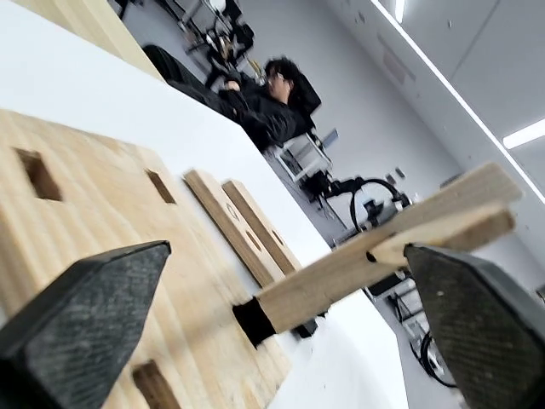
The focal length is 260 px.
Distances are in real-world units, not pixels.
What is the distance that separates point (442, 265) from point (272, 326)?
0.601 feet

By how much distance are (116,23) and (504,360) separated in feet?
2.420

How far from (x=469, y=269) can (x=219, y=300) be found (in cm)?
18.6

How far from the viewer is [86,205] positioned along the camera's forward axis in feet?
0.538

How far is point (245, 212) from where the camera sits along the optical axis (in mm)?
375

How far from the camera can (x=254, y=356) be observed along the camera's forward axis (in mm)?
207

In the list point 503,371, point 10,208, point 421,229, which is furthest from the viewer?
point 421,229

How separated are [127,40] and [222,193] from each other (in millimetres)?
421

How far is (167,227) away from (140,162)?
2.80 inches

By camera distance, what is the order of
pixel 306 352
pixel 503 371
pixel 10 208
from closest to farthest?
pixel 503 371
pixel 10 208
pixel 306 352

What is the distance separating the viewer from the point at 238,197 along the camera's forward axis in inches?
15.12

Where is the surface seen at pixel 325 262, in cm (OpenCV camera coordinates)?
(4.0, 3.4, 22.6)

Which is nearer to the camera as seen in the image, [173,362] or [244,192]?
[173,362]

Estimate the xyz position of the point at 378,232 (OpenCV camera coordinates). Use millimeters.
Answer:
(80, 7, 210)

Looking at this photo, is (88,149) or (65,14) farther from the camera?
(65,14)

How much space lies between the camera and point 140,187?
21.7cm

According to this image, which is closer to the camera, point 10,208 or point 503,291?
point 503,291

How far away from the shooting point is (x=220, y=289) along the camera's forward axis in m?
0.222

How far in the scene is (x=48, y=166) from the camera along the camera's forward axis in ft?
0.518

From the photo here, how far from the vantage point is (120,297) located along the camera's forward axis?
0.214 feet

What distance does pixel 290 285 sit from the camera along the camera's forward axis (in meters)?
0.230

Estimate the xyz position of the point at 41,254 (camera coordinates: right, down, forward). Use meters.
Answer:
(-0.116, 0.015, 0.125)

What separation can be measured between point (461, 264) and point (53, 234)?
17.9cm
